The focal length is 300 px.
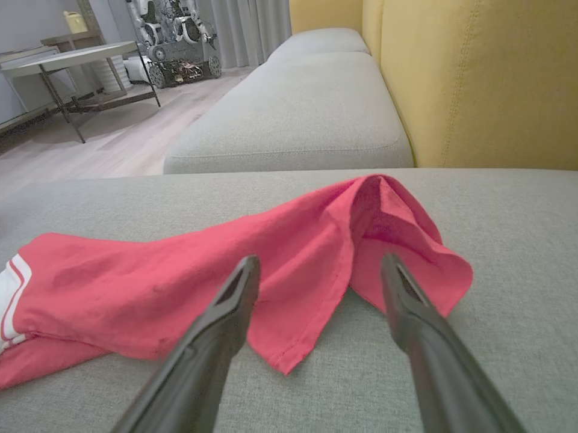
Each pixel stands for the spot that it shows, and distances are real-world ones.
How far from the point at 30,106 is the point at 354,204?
2.92 m

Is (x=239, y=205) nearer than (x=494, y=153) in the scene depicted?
Yes

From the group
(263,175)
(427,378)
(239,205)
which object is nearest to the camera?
(427,378)

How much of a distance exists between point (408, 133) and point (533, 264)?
0.52 metres

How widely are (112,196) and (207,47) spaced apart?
10.799 ft

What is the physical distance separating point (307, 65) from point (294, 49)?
64.2 cm

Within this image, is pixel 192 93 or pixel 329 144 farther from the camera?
pixel 192 93

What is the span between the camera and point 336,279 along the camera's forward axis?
0.21 m

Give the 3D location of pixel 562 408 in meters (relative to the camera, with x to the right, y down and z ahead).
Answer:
(0.167, 0.117, 0.152)

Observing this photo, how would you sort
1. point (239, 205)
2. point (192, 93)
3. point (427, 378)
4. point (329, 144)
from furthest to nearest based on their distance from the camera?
point (192, 93), point (329, 144), point (239, 205), point (427, 378)

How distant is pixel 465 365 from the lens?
59 millimetres

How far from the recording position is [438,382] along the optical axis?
0.06 m

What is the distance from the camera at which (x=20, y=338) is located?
9.16 inches

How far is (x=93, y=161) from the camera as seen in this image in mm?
1702

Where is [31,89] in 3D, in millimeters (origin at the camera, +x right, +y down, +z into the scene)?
(-1847, -909, 2287)

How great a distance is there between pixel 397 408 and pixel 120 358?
8.14 inches

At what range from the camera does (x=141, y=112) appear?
2470mm

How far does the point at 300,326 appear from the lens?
21.6cm

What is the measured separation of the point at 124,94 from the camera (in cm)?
307.4

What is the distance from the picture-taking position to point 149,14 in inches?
128.79

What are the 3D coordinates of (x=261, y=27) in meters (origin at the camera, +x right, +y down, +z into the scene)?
(-0.302, -2.089, 3.450)

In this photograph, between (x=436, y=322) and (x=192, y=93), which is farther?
(x=192, y=93)

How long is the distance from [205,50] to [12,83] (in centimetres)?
168.0
